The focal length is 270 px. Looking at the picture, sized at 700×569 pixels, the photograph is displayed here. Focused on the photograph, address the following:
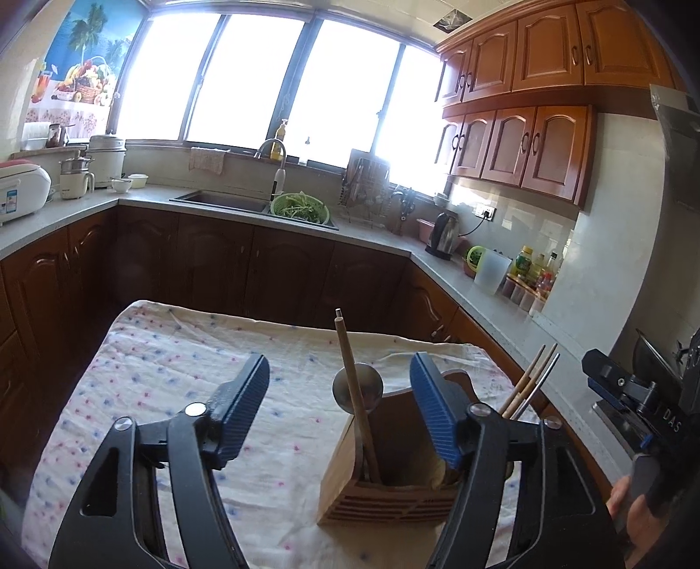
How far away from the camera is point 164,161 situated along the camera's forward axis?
4.366 ft

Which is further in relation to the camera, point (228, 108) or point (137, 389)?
point (228, 108)

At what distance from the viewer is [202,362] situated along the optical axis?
36.0 centimetres

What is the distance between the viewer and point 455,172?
1369 millimetres

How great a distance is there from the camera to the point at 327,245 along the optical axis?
116.9 centimetres

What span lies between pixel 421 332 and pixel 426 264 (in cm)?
28.6

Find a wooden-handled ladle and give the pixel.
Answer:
[352,389]

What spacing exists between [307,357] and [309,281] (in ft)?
2.64

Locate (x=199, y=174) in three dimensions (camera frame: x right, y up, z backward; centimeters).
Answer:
(-84.4, 69.1, -140.5)

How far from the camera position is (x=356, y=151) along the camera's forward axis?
148.4 cm

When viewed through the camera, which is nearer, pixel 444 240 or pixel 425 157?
pixel 444 240

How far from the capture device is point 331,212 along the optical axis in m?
1.59

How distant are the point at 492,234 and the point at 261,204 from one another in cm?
135.3

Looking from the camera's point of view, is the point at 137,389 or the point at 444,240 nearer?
the point at 137,389

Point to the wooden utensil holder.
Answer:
(385, 489)

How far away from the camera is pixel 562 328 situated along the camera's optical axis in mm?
687

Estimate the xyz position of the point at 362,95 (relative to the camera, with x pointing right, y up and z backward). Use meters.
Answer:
(0.176, 1.331, -1.526)

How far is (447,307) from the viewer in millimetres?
902

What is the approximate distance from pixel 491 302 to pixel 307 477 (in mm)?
857
